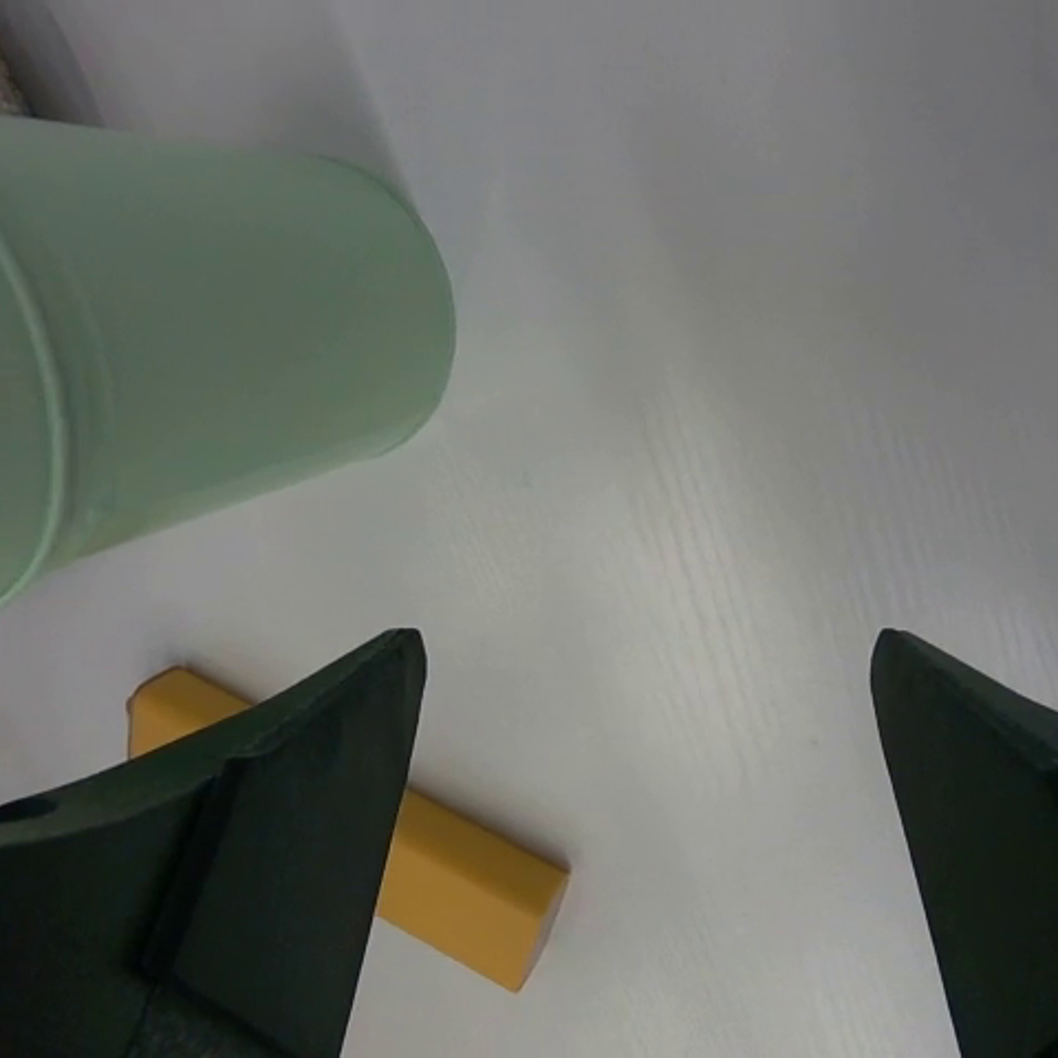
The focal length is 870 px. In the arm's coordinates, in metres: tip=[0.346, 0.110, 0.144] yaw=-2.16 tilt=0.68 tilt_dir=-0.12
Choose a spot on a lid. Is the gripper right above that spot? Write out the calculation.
Lid: pixel (1, 413)
Where the gripper would land: (796, 490)
Error right in the picture ≈ -0.118 m
Error up in the picture ≈ 0.040 m
Picture right, in the arm's axes = (cos(yaw), sin(yaw)) = (cos(-2.16), sin(-2.16)) = (-0.556, -0.831)
Picture up, in the arm's axes = (-sin(yaw), cos(yaw)) = (0.831, -0.556)
Move = error right · picture right + error up · picture up = -0.118 · (-0.556, -0.831) + 0.040 · (0.831, -0.556) = (0.099, 0.076) m
Goal = tip + move = (0.346, 0.110) + (0.099, 0.076) = (0.445, 0.186) m
Length of the move = √(0.099² + 0.076²) = 0.125 m
Lined up (within 0.02 m)? 0.125 ≥ 0.02, so no
